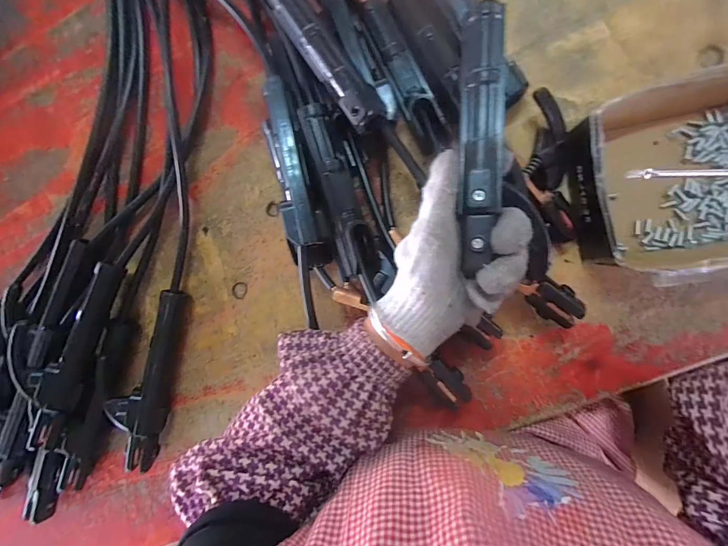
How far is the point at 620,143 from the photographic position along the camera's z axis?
0.320 metres

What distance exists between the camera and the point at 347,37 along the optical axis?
336 millimetres

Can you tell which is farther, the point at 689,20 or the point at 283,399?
the point at 689,20

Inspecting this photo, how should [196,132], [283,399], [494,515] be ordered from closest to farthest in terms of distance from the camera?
[494,515] < [283,399] < [196,132]

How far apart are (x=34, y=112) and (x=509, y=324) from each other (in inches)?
22.99

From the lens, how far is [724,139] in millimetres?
302

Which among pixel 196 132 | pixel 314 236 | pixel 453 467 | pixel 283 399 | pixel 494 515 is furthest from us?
pixel 196 132

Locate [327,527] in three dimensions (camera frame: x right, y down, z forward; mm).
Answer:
(-23, 164, 225)

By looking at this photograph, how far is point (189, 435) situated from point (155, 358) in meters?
0.097

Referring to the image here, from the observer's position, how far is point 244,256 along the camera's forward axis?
0.380 m

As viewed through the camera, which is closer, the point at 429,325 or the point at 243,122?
the point at 429,325

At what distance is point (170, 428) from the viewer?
1.291 feet

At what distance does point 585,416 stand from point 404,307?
297 mm

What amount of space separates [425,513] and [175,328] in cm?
30.6

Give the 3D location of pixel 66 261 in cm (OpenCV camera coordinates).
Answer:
(-32.1, -1.2, 37.5)

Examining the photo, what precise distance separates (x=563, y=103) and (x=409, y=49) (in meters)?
0.154

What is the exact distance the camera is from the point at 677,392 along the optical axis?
0.882 ft

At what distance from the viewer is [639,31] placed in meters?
0.320

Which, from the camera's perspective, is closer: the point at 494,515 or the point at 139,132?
the point at 494,515

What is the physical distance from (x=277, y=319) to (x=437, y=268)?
0.207m

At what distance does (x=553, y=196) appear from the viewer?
0.307m

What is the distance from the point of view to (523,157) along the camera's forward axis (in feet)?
1.092

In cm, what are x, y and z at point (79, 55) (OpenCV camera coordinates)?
(-33.9, -25.9, 41.5)
